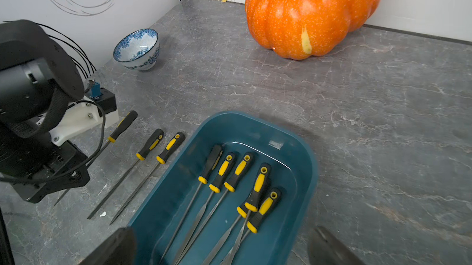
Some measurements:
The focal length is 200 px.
Prompt: What's the lateral misalignment of the teal storage box @ (302,168) relative to the jaws?
Response: right: 0.104 m

Prompt: Along the approach direction, how far is the teal storage box @ (302,168) past the fingertips?
Response: about 0.144 m

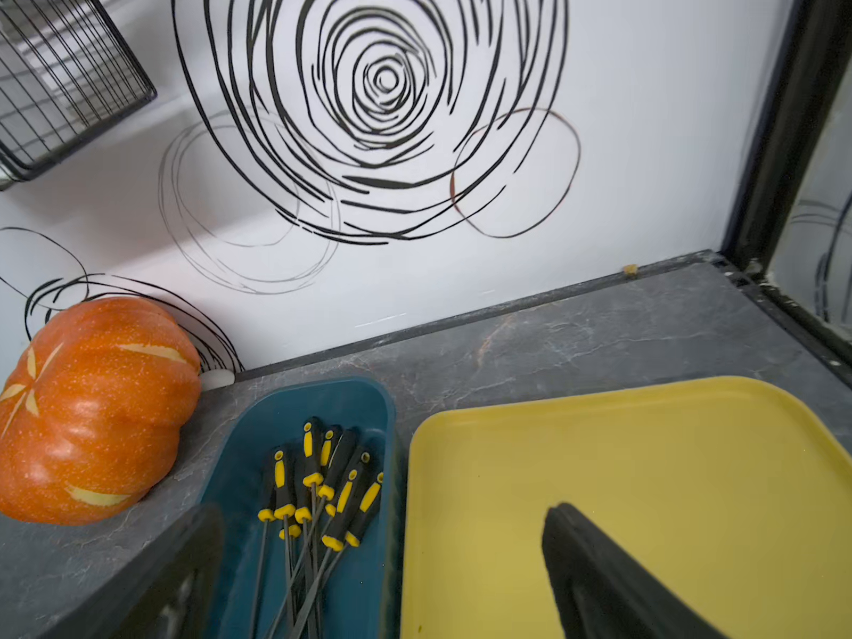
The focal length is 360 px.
Prompt: What's the lateral misalignment of the teal storage box @ (240,476) relative to the jaws?
Response: left: 0.134 m

Prompt: Along the approach direction, how far is the teal storage box @ (240,476) past the fingertips?
Response: about 0.173 m

